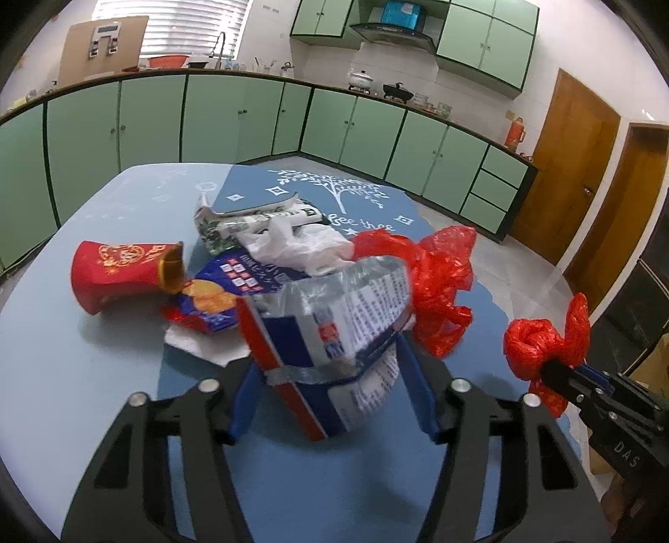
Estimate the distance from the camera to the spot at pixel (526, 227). About 216.9 cm.
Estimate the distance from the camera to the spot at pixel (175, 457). About 8.6 cm.
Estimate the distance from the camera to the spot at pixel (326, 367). About 9.3 cm.
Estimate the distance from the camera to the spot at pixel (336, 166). About 234.1 cm.
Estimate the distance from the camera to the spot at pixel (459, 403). About 6.7 cm.
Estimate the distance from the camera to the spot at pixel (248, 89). About 141.8 cm.
